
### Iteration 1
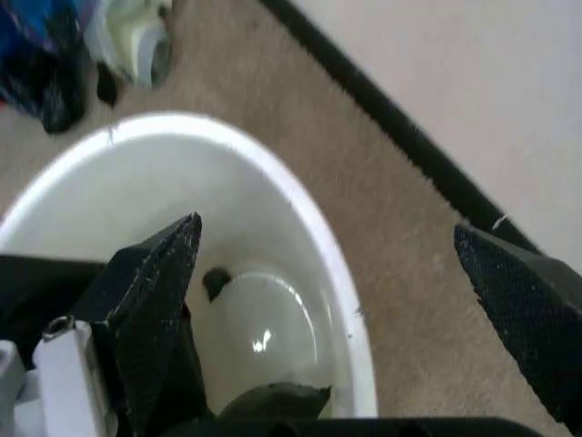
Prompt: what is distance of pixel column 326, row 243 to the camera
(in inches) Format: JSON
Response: {"estimate_in": 6.3}


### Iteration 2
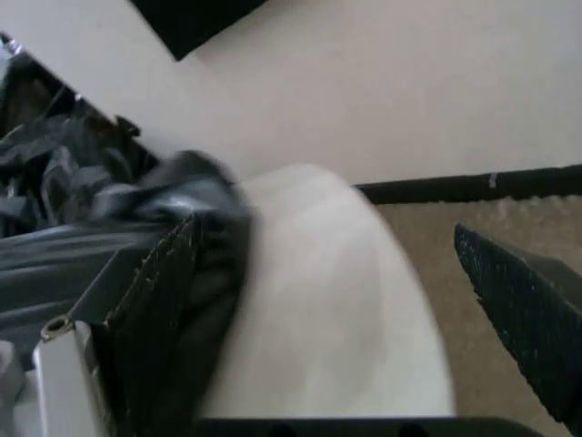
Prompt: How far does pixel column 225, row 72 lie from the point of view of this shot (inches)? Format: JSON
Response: {"estimate_in": 19.3}

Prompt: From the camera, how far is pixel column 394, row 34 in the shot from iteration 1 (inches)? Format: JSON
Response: {"estimate_in": 13.1}

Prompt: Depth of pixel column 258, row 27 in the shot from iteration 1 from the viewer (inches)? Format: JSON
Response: {"estimate_in": 20.7}

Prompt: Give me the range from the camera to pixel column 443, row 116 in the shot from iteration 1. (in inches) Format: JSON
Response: {"estimate_in": 13.4}

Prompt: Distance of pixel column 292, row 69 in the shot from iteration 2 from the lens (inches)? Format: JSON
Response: {"estimate_in": 17.1}

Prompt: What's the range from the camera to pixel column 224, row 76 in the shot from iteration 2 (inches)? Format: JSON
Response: {"estimate_in": 19.6}

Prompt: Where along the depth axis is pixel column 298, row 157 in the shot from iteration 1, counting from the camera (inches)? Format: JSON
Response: {"estimate_in": 18.5}

